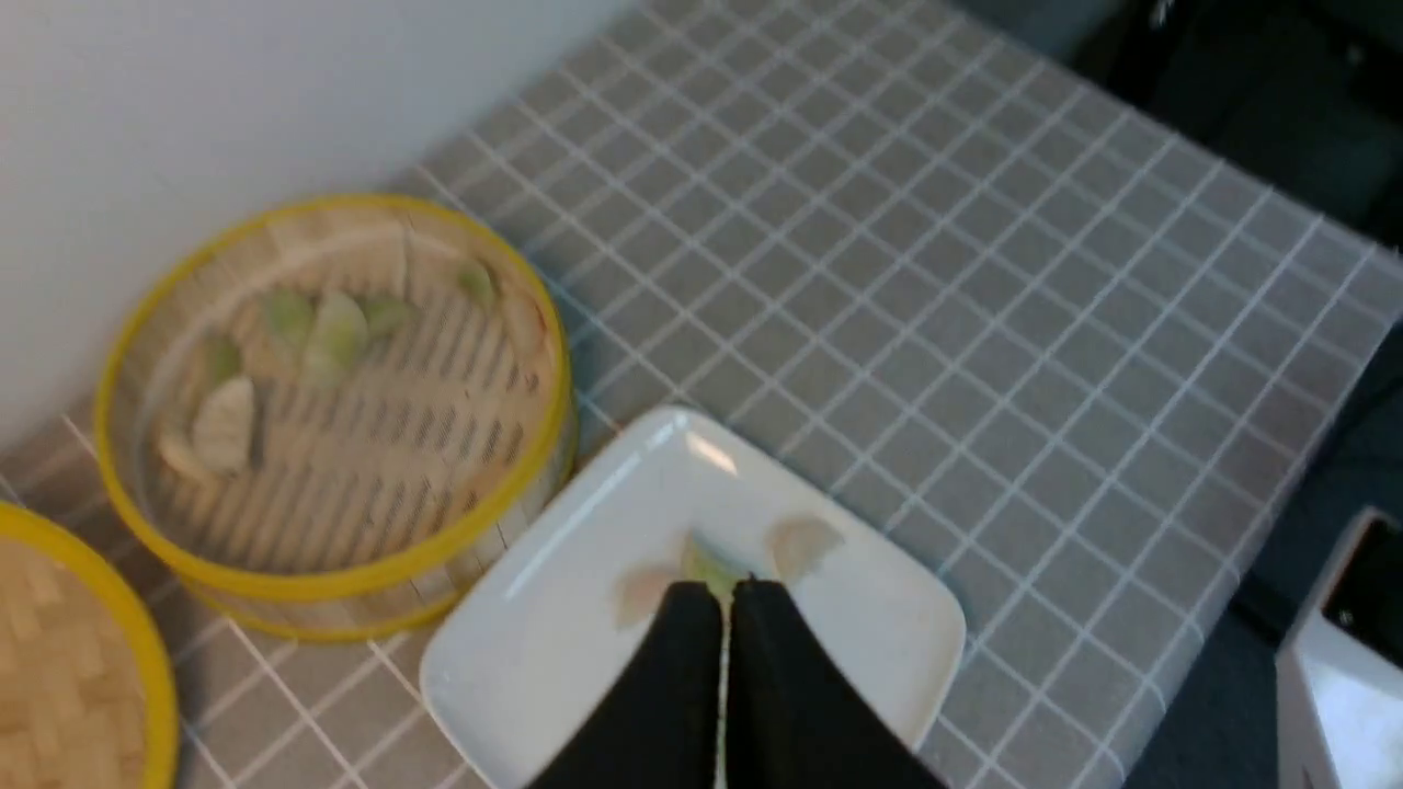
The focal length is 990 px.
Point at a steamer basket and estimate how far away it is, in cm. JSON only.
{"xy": [329, 569], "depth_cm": 54.3}
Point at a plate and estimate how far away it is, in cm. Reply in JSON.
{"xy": [526, 659], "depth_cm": 54.6}
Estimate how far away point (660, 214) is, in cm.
72.6
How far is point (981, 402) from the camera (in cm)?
64.6
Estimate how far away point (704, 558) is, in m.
0.57
